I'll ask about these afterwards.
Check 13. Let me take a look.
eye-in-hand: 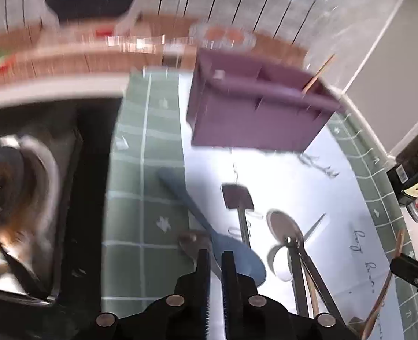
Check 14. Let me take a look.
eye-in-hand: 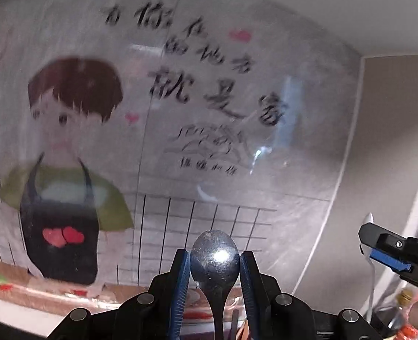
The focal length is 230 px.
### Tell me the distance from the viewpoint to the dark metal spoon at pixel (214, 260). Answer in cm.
12.0 cm

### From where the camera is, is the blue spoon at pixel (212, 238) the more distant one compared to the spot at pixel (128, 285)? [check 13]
Yes

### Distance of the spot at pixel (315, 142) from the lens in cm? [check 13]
36.6 cm

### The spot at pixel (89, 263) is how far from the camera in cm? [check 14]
35.2 cm

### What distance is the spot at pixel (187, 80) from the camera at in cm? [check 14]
32.2 cm

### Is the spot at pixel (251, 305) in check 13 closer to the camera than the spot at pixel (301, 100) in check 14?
Yes

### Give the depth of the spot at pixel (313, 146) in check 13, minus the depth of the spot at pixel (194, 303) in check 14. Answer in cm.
-7.0 cm

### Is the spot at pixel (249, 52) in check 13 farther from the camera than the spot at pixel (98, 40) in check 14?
Yes

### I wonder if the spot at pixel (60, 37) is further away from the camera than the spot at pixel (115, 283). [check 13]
Yes

